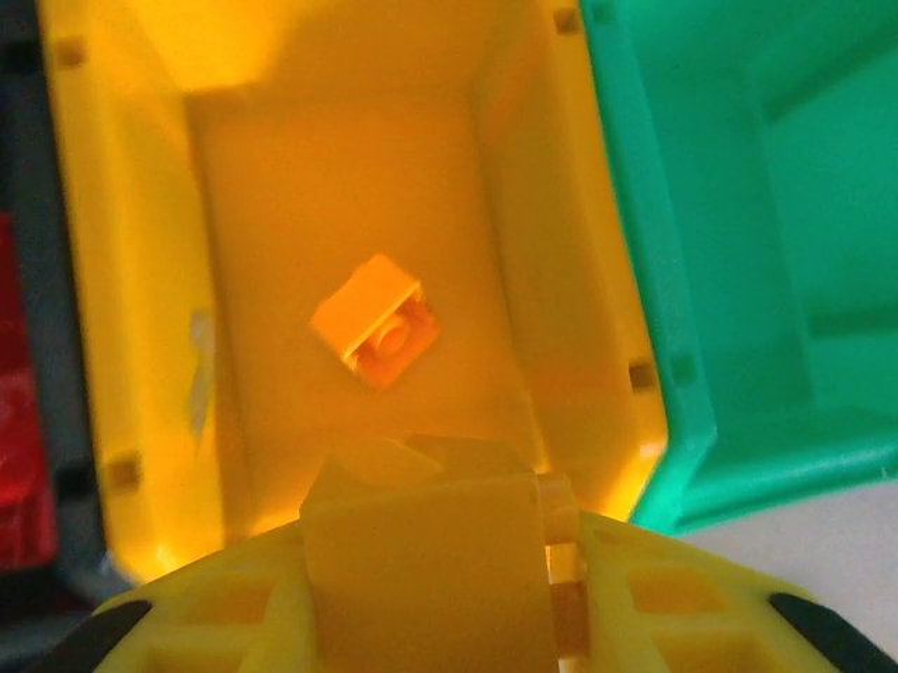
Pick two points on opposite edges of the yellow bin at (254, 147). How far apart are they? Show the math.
Actual span ≈ 11.9 cm
Edge pixels: (78, 292), (618, 224)
Span in the image = √((618 - 78)² + (292 - 224)²) = 544 px
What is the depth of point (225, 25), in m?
0.15
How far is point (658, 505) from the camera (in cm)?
15.3
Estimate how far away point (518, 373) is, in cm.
19.8
